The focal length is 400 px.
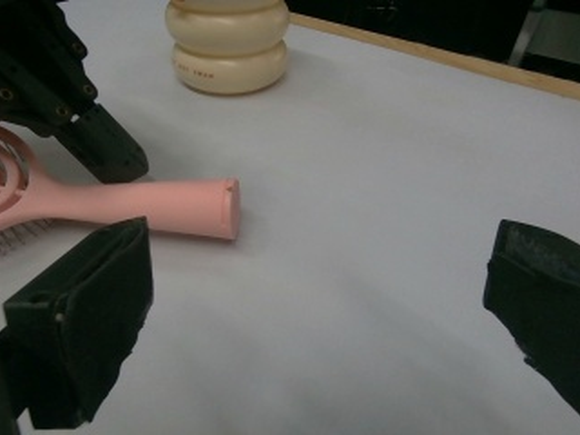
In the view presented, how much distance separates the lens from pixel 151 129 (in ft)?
0.95

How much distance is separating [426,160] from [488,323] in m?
0.13

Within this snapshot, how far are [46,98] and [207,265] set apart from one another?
104 mm

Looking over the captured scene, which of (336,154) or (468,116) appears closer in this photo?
(336,154)

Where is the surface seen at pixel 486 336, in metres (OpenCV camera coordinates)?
(0.085, 0.051, 0.171)

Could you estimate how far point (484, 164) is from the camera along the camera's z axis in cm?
26.6

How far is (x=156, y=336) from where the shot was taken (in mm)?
167

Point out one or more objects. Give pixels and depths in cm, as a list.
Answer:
- brush (169, 203): 18.6 cm

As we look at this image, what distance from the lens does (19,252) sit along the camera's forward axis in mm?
198

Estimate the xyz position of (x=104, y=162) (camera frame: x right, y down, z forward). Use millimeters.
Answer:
(-91, -27, 190)

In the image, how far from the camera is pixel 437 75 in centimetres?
37.4

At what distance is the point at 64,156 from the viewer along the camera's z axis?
0.852 ft

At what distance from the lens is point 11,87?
159 millimetres

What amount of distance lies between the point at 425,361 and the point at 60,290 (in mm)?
144

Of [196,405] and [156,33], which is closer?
[196,405]

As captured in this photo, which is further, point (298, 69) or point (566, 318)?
point (298, 69)

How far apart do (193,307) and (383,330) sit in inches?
3.35

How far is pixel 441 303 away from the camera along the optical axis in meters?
0.18
